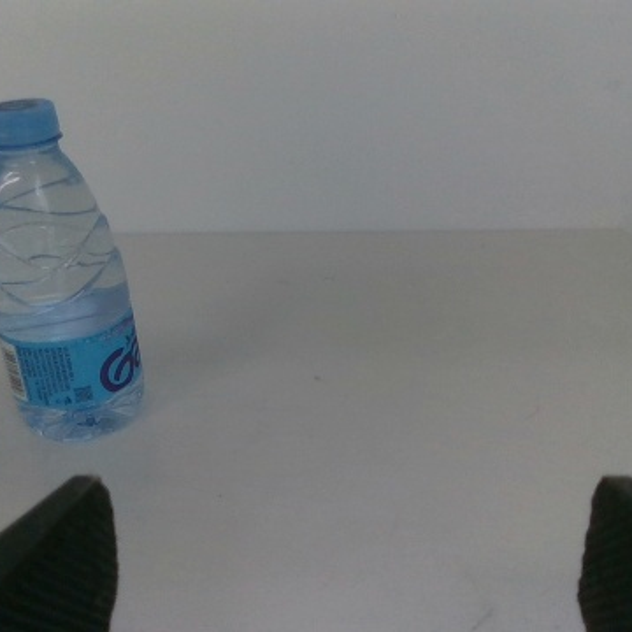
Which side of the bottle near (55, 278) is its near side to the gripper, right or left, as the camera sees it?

right

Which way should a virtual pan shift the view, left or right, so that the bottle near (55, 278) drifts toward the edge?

right

